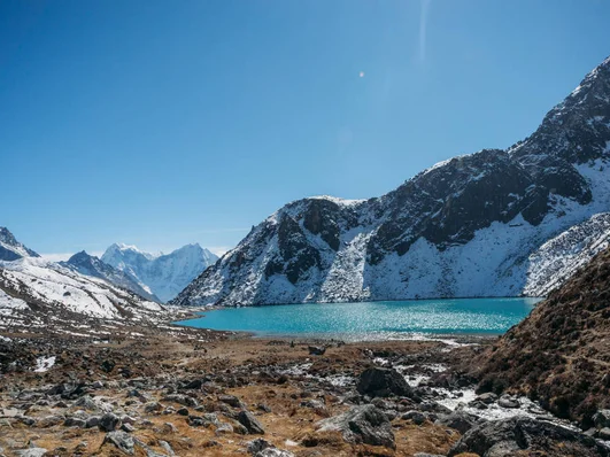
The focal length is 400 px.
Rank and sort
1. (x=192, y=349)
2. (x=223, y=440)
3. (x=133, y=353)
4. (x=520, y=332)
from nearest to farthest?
(x=223, y=440), (x=520, y=332), (x=133, y=353), (x=192, y=349)

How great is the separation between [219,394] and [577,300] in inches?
1109

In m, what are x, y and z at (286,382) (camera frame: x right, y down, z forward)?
(-1.52, 12.94, 33.22)

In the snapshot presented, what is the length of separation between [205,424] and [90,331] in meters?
73.1

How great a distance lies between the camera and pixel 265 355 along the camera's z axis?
56.0 m

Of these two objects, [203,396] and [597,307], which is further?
[597,307]

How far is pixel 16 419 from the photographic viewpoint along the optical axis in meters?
14.2

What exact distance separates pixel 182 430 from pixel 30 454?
5.96 m

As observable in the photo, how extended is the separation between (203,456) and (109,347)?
169 ft

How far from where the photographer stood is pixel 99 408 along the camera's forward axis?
58.7ft

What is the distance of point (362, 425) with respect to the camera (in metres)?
16.0

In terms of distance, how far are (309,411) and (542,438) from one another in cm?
1206

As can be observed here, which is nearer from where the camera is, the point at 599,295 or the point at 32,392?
the point at 32,392

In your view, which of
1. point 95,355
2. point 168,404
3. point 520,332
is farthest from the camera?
point 95,355

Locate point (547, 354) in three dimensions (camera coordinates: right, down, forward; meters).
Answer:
(17.34, 9.00, 28.03)

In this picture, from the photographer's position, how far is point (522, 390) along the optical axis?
1066 inches

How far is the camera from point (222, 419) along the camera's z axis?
58.4 feet

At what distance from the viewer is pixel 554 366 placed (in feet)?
87.4

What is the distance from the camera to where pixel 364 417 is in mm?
16608

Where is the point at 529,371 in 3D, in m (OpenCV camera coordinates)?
(16.21, 10.35, 28.38)

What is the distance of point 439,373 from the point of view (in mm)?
36947

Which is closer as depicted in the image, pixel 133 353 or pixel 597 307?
pixel 597 307

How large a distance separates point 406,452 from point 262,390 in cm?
1554
